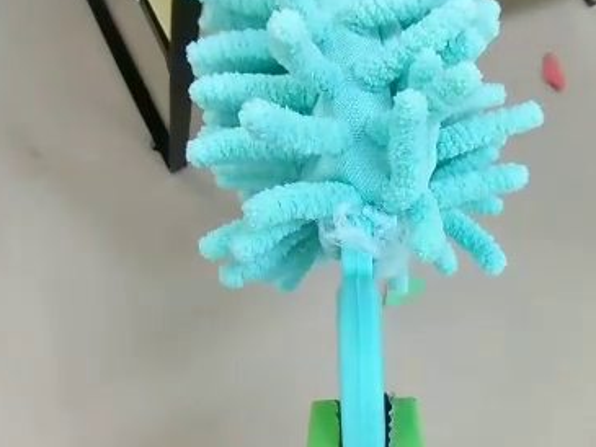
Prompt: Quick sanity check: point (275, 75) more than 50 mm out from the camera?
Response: yes

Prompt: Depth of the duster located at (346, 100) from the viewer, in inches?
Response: It's about 4 in away.

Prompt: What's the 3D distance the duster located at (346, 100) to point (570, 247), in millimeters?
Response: Close to 375 mm.

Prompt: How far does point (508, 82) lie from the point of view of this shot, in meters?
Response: Estimated at 0.44 m.

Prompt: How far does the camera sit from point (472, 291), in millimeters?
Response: Looks like 400 mm.

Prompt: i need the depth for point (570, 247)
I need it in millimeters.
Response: That's 425 mm.

